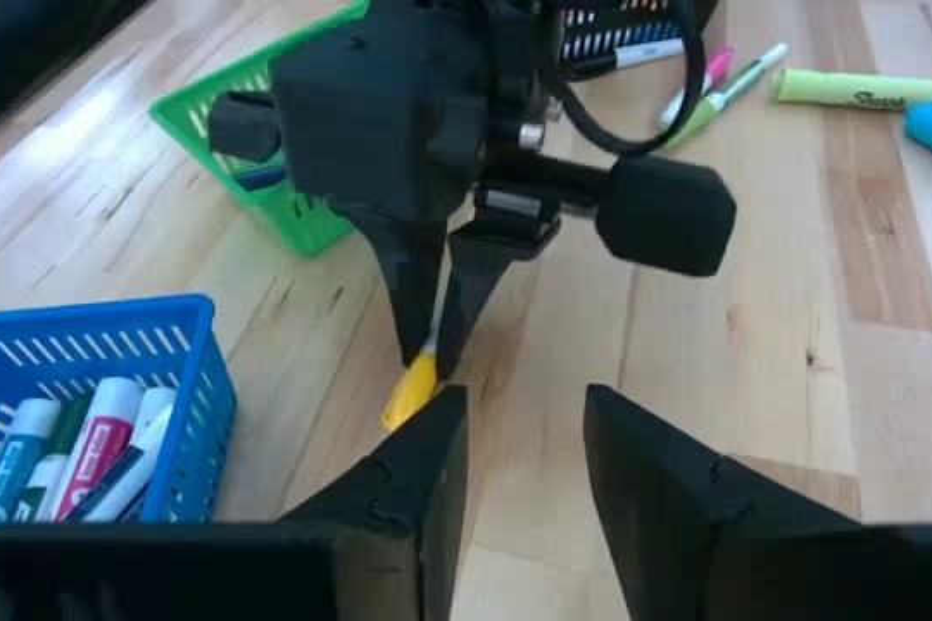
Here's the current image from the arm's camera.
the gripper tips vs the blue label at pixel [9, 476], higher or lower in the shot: higher
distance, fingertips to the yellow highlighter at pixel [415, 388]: 12.4 centimetres
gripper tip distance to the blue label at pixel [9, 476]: 21.7 centimetres
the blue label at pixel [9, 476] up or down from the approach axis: down
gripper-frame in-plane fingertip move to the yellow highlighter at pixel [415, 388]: left: 3.6 centimetres and down: 5.0 centimetres
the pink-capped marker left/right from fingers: right: 14.1 centimetres
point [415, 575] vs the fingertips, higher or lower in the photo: lower
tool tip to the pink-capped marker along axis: 28.4 centimetres
